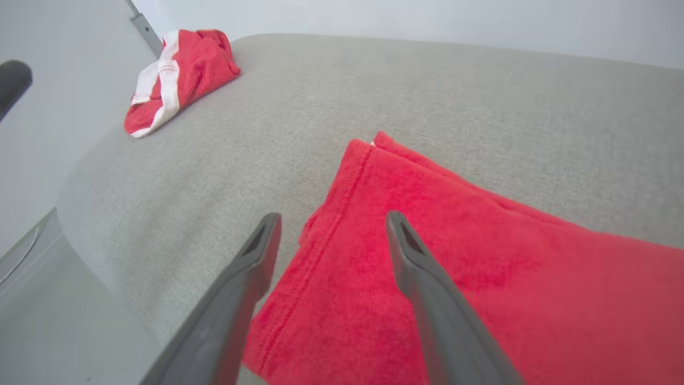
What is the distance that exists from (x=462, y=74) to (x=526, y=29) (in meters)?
0.15

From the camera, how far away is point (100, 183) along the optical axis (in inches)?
12.91

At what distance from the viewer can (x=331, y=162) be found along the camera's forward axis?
227 mm

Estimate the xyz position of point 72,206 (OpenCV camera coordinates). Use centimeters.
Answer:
(-35.2, -0.6, 32.6)

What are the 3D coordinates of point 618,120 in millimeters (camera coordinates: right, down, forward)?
(208, -68, 186)

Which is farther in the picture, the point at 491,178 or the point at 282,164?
the point at 282,164

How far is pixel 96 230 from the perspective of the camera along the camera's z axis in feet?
0.94

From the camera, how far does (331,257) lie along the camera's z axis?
177 mm

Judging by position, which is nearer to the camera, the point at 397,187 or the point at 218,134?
the point at 397,187

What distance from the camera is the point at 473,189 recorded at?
0.586 ft

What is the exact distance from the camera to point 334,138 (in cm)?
24.1

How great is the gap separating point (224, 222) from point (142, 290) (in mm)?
93

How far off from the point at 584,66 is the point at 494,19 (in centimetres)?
15.7

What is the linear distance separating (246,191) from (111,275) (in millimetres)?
159

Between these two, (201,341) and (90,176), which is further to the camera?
(90,176)

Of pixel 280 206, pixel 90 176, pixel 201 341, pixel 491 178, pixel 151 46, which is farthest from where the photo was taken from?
pixel 151 46

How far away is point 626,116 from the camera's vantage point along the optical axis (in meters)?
0.19

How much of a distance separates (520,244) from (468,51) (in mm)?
227

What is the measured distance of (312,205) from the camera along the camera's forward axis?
0.692 feet

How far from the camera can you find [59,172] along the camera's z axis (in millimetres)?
786

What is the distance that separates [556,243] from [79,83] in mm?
1202

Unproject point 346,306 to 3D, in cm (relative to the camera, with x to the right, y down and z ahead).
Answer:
(0.3, 5.9, 16.3)

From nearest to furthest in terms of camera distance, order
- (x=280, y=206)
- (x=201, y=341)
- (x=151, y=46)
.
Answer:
1. (x=201, y=341)
2. (x=280, y=206)
3. (x=151, y=46)
